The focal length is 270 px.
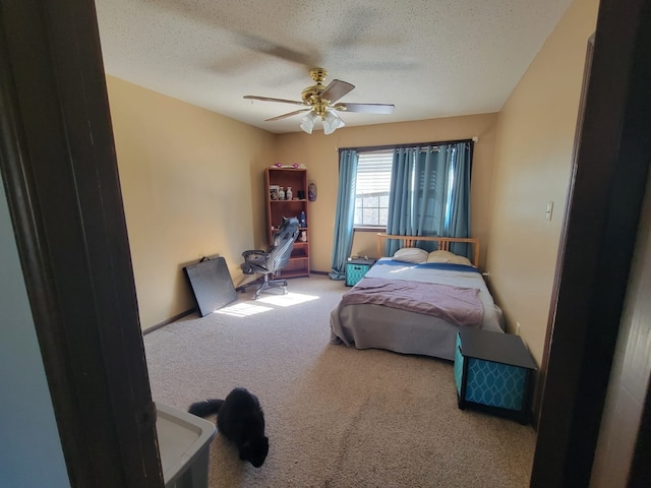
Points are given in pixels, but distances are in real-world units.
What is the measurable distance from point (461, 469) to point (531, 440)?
0.51 meters

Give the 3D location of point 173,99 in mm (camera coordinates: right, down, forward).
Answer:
(-1650, -1573, 2977)

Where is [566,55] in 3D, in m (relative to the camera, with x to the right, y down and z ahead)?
(1.39, -1.09, 1.59)

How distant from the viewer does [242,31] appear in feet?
5.92

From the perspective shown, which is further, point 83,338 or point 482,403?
point 482,403

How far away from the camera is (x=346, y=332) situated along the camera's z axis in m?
2.62

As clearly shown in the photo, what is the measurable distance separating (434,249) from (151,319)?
3711 millimetres

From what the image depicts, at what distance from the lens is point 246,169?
4184mm

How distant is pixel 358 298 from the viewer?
2555mm

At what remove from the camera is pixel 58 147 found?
0.38 meters

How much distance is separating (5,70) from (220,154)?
3.63m

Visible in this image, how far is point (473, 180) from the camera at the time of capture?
3.81 metres

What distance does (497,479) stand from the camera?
138 centimetres

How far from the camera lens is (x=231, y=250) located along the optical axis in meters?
4.00

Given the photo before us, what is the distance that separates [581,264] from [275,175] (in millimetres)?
4624

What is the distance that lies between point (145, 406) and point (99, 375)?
13cm

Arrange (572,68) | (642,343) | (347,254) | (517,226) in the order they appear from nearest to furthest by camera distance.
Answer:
1. (642,343)
2. (572,68)
3. (517,226)
4. (347,254)

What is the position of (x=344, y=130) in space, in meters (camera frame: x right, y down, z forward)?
(0.30, -1.79, 4.33)

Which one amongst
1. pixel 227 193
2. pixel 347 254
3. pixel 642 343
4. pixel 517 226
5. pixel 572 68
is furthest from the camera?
pixel 347 254

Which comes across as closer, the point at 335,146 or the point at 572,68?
the point at 572,68

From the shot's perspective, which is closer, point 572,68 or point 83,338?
point 83,338

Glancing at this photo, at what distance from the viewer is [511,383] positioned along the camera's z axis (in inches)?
66.6

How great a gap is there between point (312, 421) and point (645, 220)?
1.87 metres
